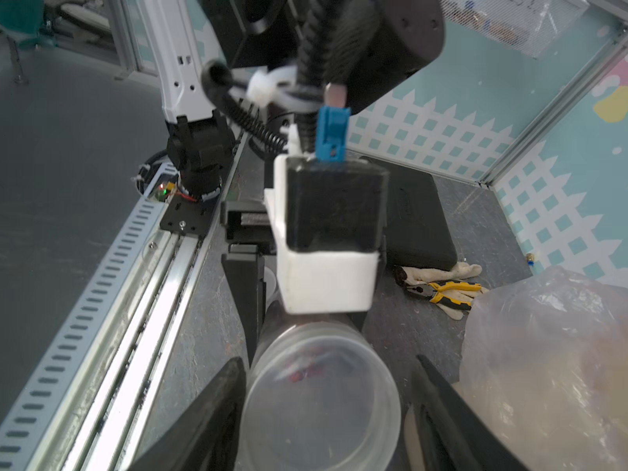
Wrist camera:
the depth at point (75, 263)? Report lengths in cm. around 37.4 cm
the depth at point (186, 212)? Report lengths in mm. around 436 mm
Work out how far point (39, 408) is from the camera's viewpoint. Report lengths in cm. around 28.9 cm
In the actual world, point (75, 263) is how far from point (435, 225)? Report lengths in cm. around 56.2 cm
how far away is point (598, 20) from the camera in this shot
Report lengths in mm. around 465 mm
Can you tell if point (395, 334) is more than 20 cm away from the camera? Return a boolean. true
